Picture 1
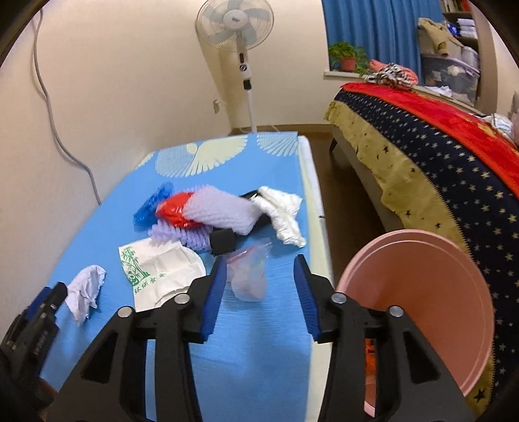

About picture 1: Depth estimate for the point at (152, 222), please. 28.1 cm.
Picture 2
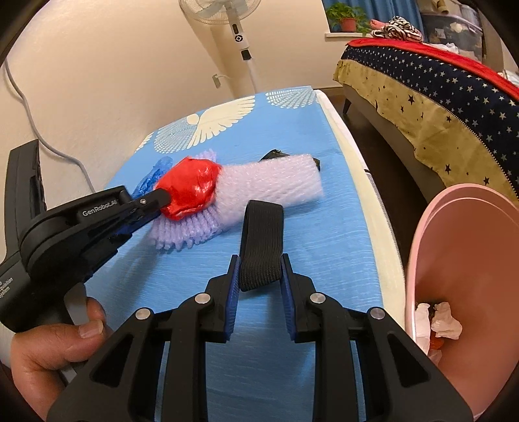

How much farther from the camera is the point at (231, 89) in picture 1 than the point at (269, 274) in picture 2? 116.0 cm.
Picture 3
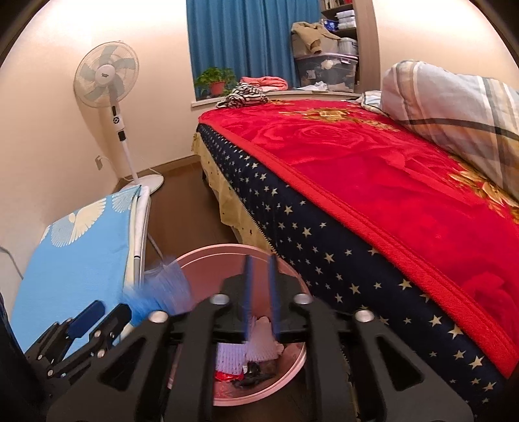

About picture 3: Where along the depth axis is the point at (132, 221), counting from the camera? 38.4 cm.
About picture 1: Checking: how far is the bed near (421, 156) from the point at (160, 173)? 58.3 cm.
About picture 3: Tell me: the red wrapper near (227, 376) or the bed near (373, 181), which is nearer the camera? The bed.
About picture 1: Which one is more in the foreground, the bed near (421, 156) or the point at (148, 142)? The bed near (421, 156).
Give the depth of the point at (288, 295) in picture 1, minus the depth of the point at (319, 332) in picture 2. 11.5 cm.
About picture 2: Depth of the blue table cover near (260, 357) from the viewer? 9.8 cm.
